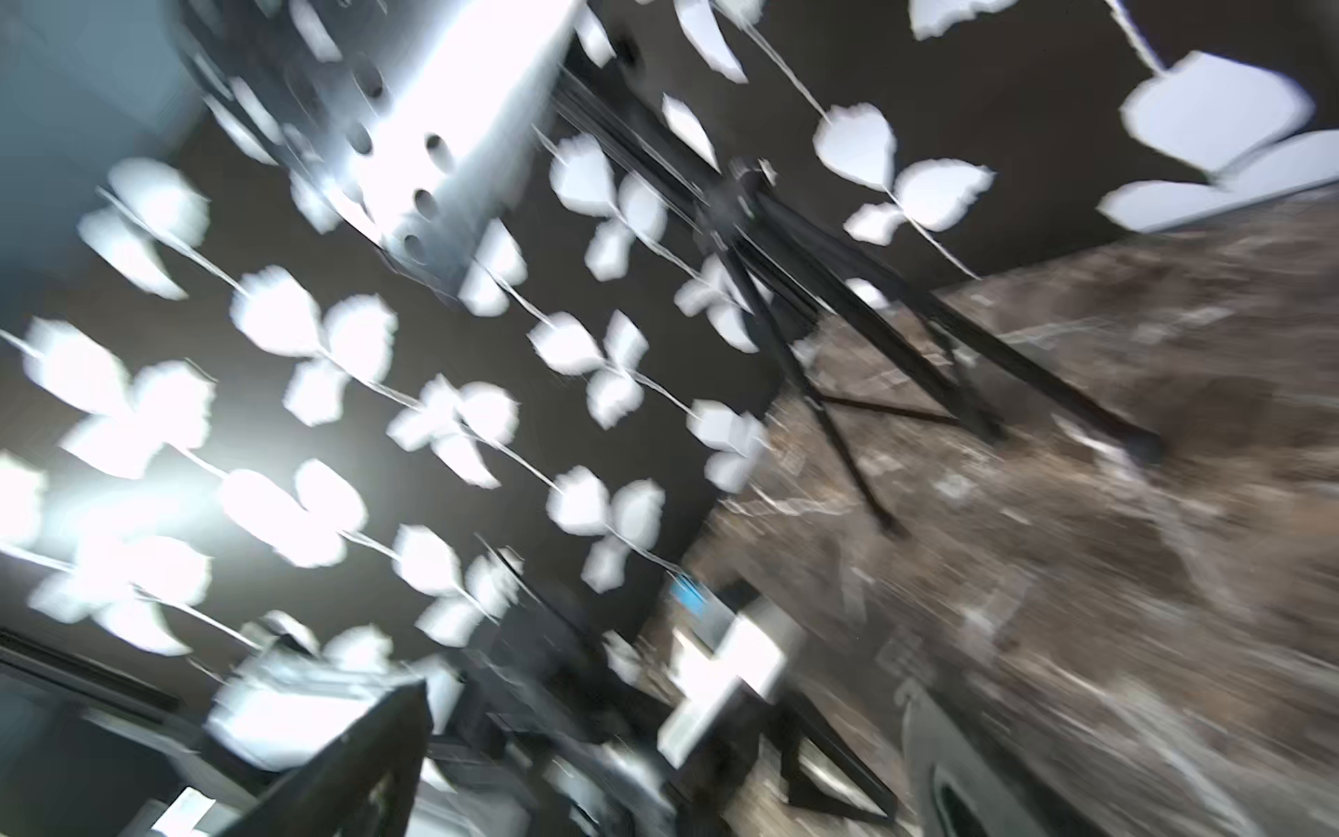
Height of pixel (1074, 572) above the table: 0.00 m
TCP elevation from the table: 0.30 m
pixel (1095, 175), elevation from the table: 0.06 m
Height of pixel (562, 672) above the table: 0.27 m
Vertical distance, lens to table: 0.35 m
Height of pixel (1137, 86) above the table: 0.11 m
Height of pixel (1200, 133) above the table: 0.06 m
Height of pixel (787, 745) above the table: 0.13 m
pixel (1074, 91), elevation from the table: 0.13 m
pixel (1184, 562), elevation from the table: 0.00 m
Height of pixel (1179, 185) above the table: 0.02 m
